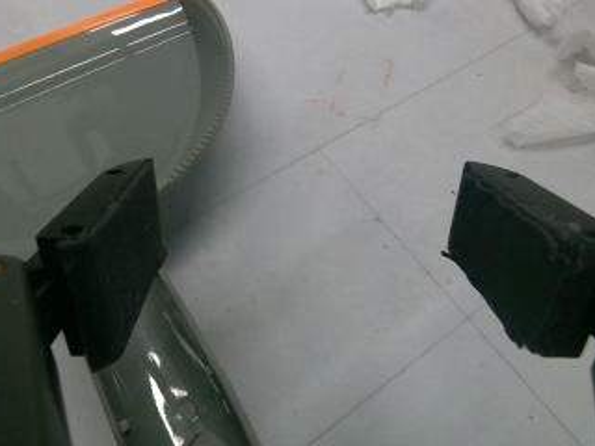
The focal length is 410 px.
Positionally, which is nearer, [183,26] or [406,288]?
[406,288]

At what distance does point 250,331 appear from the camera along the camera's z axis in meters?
0.145

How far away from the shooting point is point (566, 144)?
187 mm

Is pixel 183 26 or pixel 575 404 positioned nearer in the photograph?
pixel 575 404

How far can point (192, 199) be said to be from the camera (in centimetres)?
16.9

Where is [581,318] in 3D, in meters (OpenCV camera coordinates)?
(0.052, 0.018, 0.075)

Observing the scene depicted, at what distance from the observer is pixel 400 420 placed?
133mm

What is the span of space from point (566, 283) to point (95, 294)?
0.085 m

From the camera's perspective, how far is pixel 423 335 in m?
0.146

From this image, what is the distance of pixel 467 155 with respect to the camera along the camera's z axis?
0.183 m

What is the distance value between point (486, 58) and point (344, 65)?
0.242 ft

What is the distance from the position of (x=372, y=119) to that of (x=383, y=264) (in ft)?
0.239

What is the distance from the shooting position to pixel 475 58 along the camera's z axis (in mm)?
211

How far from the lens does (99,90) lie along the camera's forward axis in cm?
19.3

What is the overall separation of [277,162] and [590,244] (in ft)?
0.417

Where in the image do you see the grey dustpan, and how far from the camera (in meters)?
[47, 140], 0.181 meters

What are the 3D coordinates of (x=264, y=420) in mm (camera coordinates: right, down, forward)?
(-11, 65, 131)

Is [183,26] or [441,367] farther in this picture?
[183,26]
